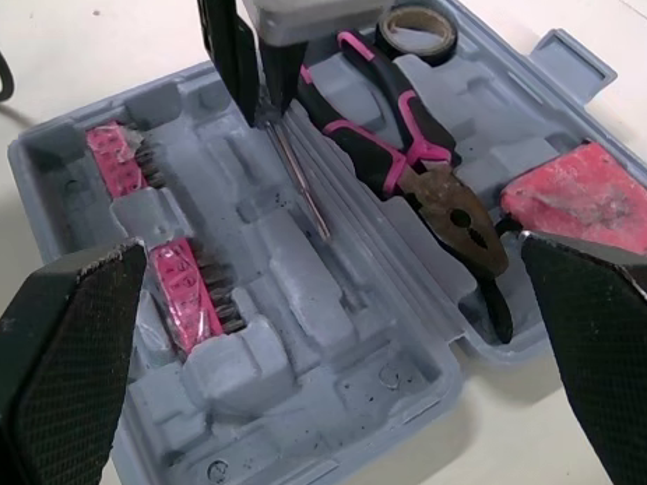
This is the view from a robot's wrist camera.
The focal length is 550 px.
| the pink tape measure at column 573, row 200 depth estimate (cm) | 23.6 |
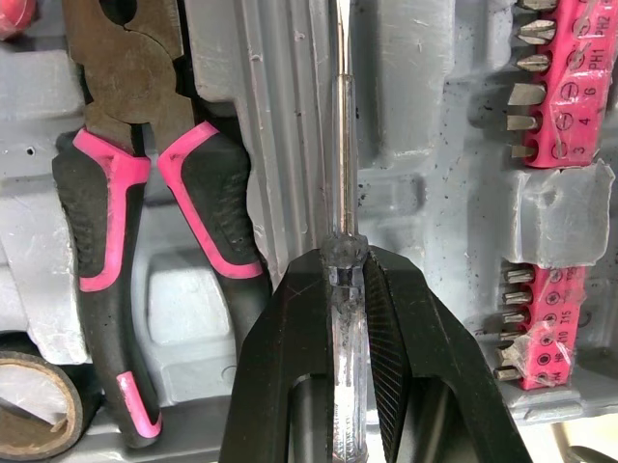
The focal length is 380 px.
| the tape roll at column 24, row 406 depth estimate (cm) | 12.2 |
